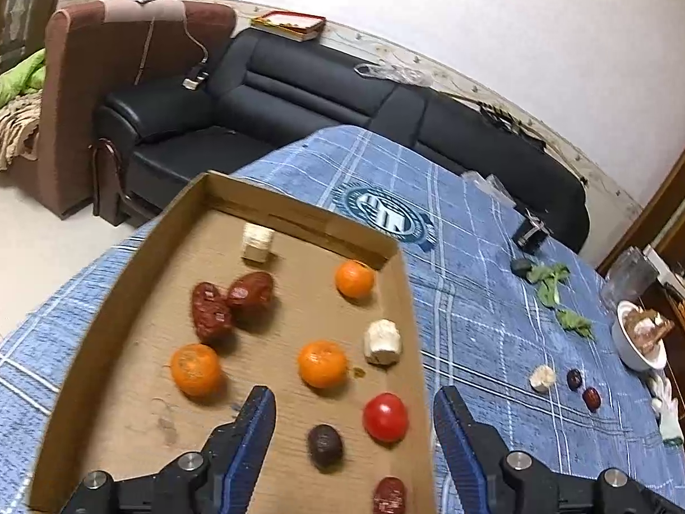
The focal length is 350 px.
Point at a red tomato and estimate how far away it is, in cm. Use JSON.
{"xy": [386, 422], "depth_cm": 20.9}
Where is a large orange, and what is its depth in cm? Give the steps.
Location: (321, 359)
Opposite edges: (298, 368), (347, 361)
Span in the image = sqrt((347 - 298)**2 + (368 - 361)**2) = 49 px
Actual span ~ 3.2 cm
Distance from the camera = focal length * actual span / span in the image = 350 * 3.2 / 49 = 22.9 cm
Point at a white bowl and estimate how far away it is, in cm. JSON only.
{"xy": [629, 349], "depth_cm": 44.4}
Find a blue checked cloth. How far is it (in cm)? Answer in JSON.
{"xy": [486, 331], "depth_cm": 36.0}
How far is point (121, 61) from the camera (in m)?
0.844
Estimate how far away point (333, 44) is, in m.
1.299
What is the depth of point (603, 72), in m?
1.009
